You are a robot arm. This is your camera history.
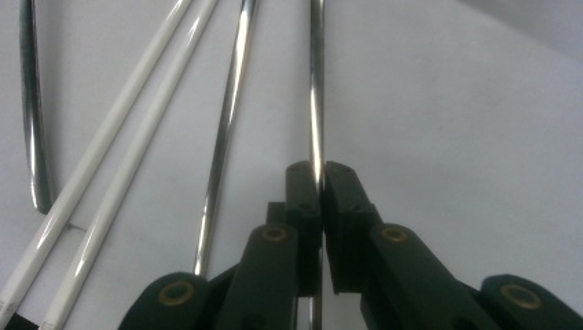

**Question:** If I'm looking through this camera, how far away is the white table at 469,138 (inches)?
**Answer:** about 5.1 inches

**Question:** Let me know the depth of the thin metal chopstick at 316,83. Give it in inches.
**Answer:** about 5.2 inches

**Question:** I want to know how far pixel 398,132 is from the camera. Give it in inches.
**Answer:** about 5.2 inches

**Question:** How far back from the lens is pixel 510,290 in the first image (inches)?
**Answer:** about 2.1 inches

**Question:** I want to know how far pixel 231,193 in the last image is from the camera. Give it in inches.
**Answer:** about 5.2 inches

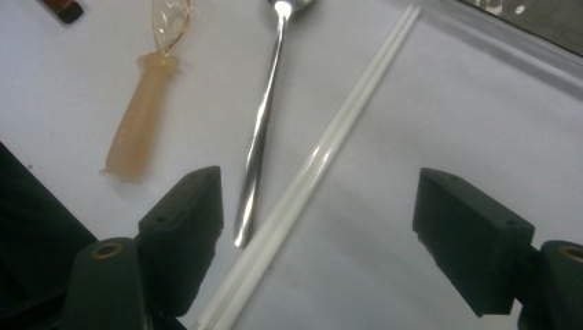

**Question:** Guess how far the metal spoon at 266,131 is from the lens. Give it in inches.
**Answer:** about 6.7 inches

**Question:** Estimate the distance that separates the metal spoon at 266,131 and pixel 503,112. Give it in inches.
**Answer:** about 5.1 inches

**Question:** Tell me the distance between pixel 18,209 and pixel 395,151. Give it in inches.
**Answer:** about 9.7 inches

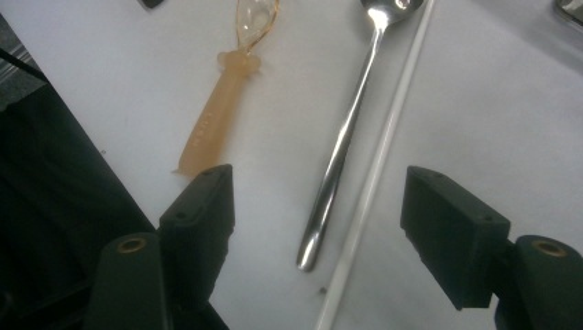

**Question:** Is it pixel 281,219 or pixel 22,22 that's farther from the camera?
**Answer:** pixel 22,22

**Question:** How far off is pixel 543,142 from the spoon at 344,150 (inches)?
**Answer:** about 3.8 inches

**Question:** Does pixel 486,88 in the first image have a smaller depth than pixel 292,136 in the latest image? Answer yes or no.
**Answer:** yes

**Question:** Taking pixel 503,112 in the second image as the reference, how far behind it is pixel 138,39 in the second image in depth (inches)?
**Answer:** about 1.4 inches

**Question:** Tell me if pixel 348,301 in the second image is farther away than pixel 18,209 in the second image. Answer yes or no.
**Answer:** no

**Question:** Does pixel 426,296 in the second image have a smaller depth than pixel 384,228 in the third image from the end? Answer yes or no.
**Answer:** no

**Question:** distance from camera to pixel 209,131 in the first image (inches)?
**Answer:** about 5.2 inches

